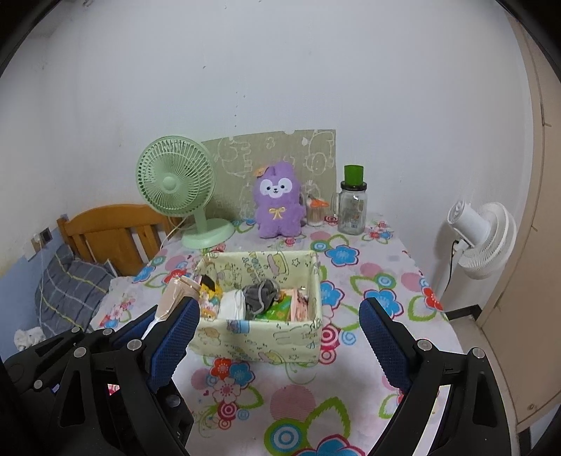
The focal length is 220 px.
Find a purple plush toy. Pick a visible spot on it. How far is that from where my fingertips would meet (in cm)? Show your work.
Where the fingertips would meet: pixel (280, 299), depth ~ 12.9 cm
Purple plush toy: pixel (279, 213), depth ~ 57.6 cm
Forward = object depth - fingertip depth = 57.6 - 12.9 = 44.7 cm
Right of the fingertips ~ 0.1 cm
Down from the fingertips ~ -10.9 cm
Distance = sqrt(forward**2 + right**2 + down**2) = sqrt(44.7**2 + 0.1**2 + (-10.9)**2) = 46.0 cm
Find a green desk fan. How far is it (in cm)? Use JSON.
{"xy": [176, 179], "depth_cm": 45.0}
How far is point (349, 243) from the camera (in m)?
0.54
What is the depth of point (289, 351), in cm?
25.3
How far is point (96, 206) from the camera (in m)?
0.74
